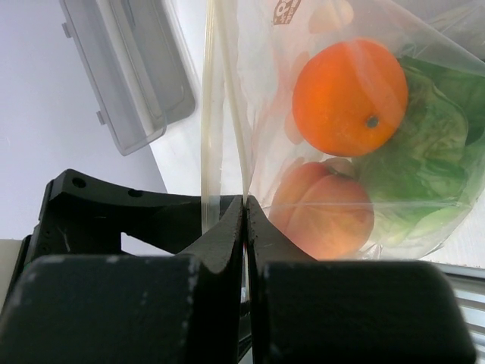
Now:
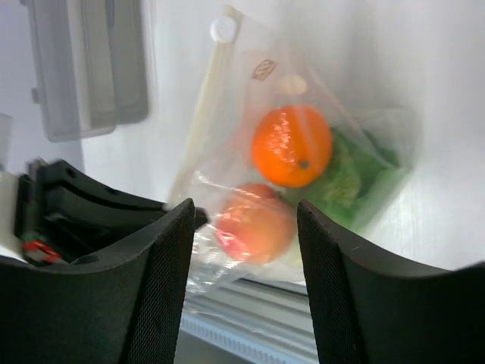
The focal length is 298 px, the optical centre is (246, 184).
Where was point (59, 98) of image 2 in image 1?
[121, 113]
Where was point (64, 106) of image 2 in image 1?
[126, 120]
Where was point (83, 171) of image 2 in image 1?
[159, 175]
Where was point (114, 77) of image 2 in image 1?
[157, 78]
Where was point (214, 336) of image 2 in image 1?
hidden
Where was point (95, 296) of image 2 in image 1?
on the gripper
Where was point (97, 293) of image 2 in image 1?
on the gripper
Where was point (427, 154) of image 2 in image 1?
out of view
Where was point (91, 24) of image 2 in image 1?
[125, 33]
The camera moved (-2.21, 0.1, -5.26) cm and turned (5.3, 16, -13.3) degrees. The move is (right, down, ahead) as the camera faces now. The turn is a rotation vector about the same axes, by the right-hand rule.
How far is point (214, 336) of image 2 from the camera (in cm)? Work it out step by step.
Same point in image 1: hidden, so can't triangulate
Depth ≈ 53.8 cm
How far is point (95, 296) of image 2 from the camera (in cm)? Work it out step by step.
Same point in image 1: it moves with the camera, so can't triangulate
Depth ≈ 5.5 cm
